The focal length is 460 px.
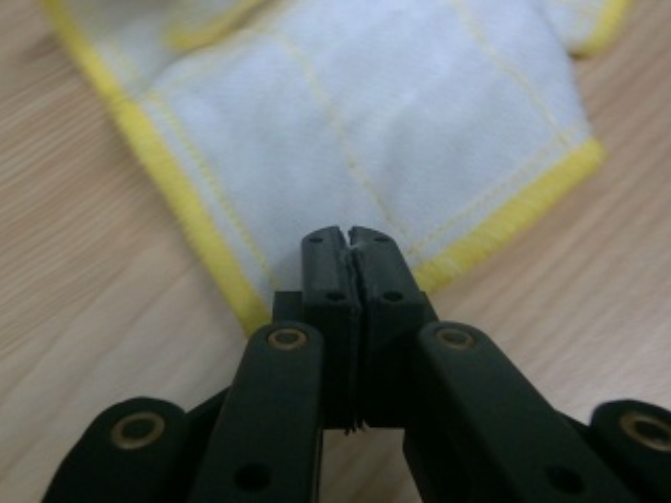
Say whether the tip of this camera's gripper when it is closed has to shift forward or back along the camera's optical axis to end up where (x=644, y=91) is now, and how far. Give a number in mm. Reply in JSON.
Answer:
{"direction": "forward", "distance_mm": 23}

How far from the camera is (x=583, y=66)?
139mm

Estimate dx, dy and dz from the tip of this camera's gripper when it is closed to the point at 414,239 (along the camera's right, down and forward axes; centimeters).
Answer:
(1.6, -0.5, -0.9)

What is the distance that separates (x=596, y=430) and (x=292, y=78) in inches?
4.15

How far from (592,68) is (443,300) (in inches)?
3.56

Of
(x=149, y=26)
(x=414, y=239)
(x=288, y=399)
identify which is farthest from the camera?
(x=149, y=26)

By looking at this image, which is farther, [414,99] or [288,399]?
[414,99]

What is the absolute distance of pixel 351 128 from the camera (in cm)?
12.0

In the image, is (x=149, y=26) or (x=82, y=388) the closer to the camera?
(x=82, y=388)

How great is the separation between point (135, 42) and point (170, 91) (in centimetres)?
3.5

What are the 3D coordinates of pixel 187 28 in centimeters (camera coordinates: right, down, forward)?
(-4.7, -7.1, 14.1)

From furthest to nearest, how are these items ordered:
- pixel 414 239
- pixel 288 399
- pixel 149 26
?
pixel 149 26 → pixel 414 239 → pixel 288 399

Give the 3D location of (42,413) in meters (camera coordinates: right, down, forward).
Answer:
(-0.071, 0.040, 0.105)

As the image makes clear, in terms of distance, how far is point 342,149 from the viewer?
4.64 inches

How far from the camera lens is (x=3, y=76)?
0.487 ft

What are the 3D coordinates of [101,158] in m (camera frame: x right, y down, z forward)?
(-0.072, -0.029, 0.134)

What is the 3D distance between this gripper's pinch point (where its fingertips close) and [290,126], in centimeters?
3.8

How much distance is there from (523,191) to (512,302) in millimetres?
27

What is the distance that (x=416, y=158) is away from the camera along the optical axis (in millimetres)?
115

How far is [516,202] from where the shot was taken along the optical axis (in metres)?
0.104

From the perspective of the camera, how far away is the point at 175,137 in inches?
4.58

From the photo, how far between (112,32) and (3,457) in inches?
5.09

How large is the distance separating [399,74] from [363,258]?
61mm

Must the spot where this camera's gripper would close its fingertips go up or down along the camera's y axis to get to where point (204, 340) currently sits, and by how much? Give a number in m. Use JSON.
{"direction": "down", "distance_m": 0.020}

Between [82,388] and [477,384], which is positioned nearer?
[477,384]

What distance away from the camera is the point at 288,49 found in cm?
12.8

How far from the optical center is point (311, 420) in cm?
5.6
